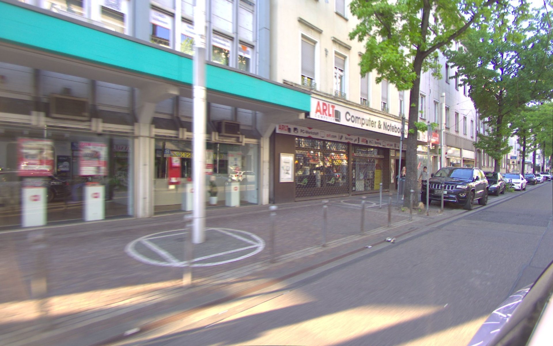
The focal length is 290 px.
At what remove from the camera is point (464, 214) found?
10.1 m

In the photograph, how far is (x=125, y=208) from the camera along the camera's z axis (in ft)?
30.9

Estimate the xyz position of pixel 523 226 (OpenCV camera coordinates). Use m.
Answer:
(6.91, 1.49, 7.88)

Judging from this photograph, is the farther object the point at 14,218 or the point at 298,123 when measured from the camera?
the point at 298,123

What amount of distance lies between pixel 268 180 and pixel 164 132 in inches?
182

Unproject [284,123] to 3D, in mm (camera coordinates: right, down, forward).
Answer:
(470, -1829, 11844)

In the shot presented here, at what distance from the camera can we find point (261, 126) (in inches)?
447

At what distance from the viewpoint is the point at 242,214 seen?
8.80 metres

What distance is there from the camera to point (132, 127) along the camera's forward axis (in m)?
8.08

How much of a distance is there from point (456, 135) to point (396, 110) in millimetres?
13717

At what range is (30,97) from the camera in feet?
22.5

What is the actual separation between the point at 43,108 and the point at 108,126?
139cm

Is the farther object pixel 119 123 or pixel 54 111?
pixel 119 123

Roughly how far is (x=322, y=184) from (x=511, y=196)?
1277cm

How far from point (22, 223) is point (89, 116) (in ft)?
9.49

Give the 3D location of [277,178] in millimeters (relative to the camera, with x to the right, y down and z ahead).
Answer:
(181, 334, 11604)

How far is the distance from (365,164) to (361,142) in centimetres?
179

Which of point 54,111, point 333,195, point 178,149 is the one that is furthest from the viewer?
point 178,149

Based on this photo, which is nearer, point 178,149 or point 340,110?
point 340,110

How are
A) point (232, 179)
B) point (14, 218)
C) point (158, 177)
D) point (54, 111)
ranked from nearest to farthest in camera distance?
point (54, 111) → point (14, 218) → point (232, 179) → point (158, 177)

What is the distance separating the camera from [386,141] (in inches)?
715

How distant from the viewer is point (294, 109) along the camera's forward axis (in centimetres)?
964

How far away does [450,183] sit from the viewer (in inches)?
471
